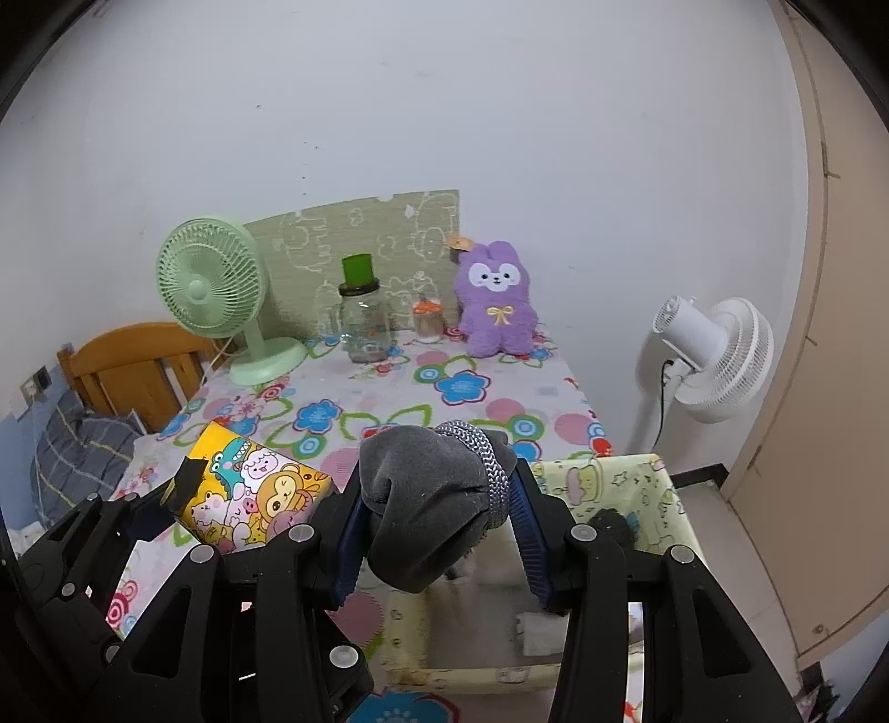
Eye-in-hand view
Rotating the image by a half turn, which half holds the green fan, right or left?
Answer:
right
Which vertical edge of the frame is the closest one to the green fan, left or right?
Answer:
left
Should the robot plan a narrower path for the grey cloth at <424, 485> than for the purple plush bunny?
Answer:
yes
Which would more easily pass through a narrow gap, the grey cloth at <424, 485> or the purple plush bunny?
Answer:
the grey cloth
